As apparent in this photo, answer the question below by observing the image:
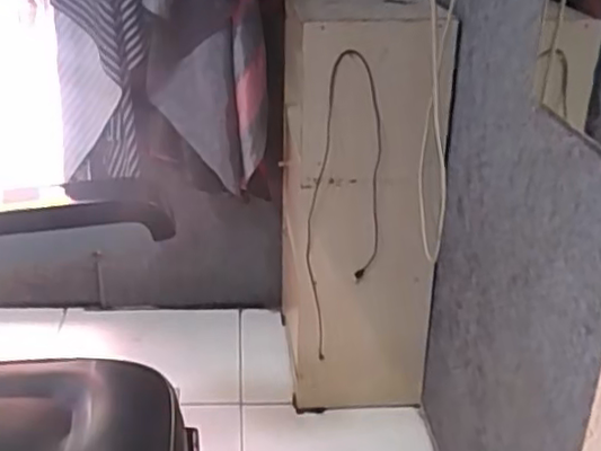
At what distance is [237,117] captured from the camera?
1.618 m

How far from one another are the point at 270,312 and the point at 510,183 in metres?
1.086

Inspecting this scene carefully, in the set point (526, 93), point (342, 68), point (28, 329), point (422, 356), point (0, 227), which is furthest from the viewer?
point (28, 329)

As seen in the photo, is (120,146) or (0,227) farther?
(120,146)

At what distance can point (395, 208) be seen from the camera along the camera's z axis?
4.936 ft

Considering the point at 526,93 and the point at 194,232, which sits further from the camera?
the point at 194,232

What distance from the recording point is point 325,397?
1.710 meters

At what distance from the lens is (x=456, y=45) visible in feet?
4.479

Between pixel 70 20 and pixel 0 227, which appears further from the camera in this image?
pixel 70 20

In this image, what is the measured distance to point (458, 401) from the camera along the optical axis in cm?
146.5

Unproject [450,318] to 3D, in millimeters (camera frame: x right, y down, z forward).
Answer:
(303, 187, 1513)

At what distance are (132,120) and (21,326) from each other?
678 mm

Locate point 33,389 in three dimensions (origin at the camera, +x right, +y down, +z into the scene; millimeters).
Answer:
(-328, 201, 881)

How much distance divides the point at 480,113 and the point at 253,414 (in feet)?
2.958

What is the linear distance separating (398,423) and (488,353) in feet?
1.769

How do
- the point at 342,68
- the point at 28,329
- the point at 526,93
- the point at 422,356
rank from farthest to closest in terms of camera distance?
the point at 28,329 > the point at 422,356 > the point at 342,68 > the point at 526,93

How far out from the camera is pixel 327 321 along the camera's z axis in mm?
1632

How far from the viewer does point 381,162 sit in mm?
1466

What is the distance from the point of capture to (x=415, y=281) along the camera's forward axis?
1.577m

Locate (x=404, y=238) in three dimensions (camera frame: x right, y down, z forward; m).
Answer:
(0.215, 0.026, 1.530)

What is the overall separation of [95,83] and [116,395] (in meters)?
0.875

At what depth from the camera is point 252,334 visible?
78.69 inches

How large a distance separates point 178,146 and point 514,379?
892mm
